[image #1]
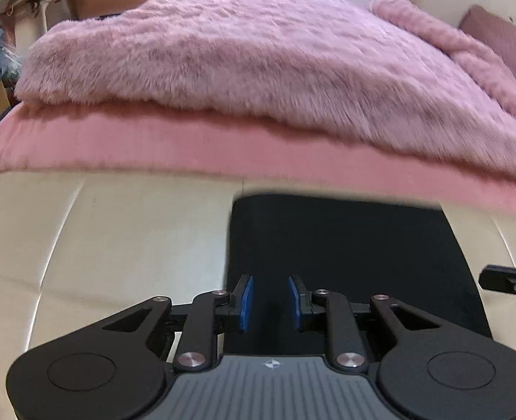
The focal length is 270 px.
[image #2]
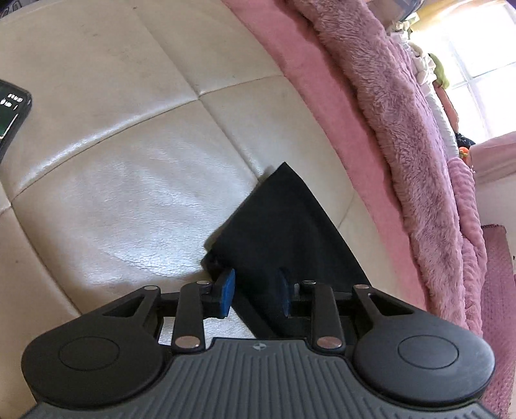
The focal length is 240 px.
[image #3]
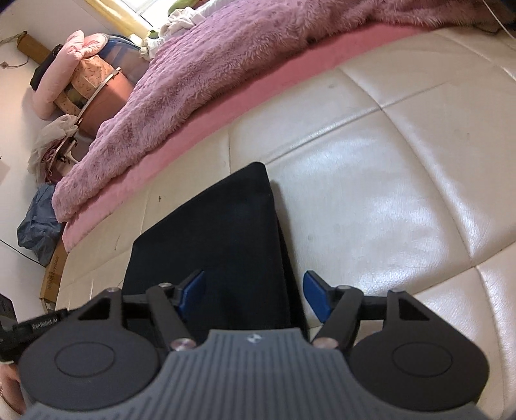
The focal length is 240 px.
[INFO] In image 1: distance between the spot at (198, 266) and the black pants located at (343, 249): 12.6 centimetres
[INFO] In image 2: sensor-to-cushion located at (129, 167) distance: 14.5 centimetres
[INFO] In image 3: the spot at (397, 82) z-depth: 20.2 centimetres
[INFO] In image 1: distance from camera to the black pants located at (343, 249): 22.2 centimetres
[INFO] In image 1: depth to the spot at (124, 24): 25.7 centimetres
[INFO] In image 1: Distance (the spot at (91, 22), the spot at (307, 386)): 44.1 centimetres
